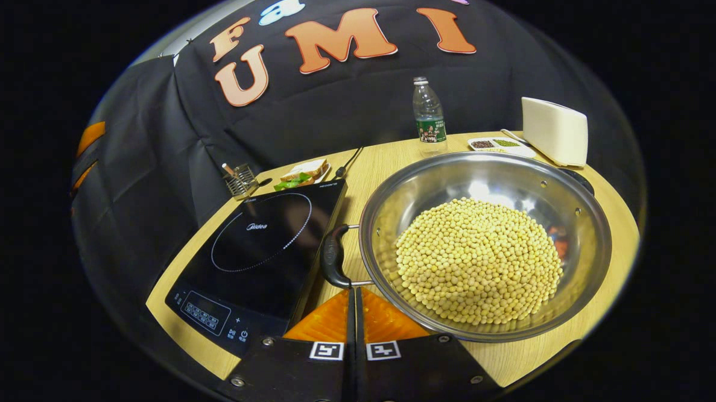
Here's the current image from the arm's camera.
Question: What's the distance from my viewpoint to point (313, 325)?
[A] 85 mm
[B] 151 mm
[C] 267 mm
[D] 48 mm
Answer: [A] 85 mm

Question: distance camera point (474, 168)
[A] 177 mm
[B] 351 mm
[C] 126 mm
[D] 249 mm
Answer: [D] 249 mm

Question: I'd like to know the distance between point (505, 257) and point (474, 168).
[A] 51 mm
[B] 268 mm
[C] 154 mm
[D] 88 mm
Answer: [C] 154 mm

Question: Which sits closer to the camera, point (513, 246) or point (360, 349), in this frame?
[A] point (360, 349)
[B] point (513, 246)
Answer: [A] point (360, 349)

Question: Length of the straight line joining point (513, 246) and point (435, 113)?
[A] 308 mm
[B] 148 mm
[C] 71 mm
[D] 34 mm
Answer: [A] 308 mm

